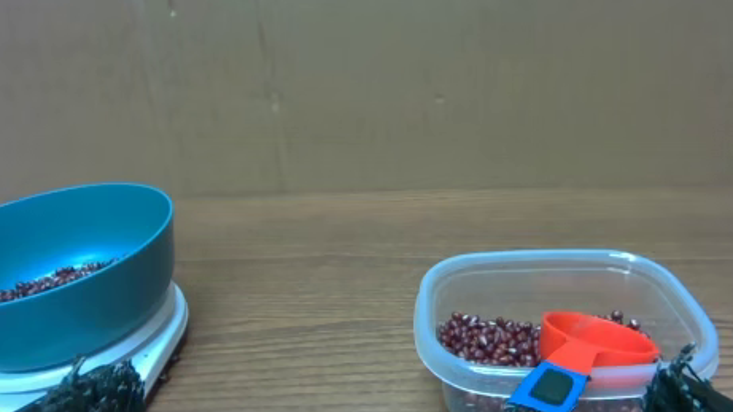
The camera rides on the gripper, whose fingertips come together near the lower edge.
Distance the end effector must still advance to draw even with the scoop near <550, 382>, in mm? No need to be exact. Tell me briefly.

99 mm.

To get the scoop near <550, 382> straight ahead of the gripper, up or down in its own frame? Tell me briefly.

It's down.

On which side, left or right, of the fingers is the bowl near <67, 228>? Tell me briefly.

For the bowl near <67, 228>, it's left.

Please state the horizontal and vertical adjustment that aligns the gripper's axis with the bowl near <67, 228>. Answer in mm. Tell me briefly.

Move the gripper 273 mm left and 122 mm down.

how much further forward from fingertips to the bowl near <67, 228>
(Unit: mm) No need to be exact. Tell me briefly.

301 mm more.

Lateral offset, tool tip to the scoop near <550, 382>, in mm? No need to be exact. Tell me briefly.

Best guess: 66 mm right.

